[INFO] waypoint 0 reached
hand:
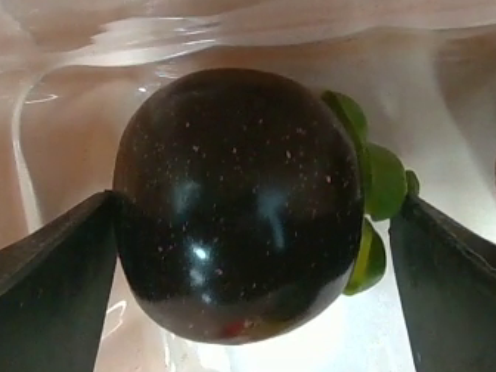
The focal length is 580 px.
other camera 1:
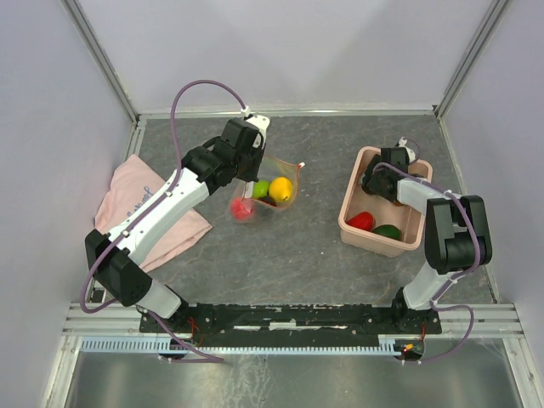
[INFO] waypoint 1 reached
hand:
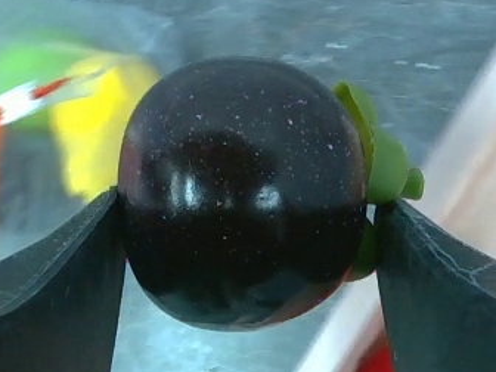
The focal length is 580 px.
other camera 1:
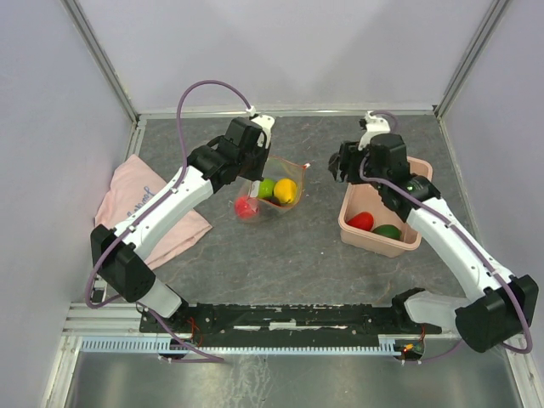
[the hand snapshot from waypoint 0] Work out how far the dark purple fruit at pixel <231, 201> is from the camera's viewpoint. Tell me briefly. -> It's roughly 117 mm from the lens.
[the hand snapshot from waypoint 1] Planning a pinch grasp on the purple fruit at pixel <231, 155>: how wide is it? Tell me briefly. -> 57 mm
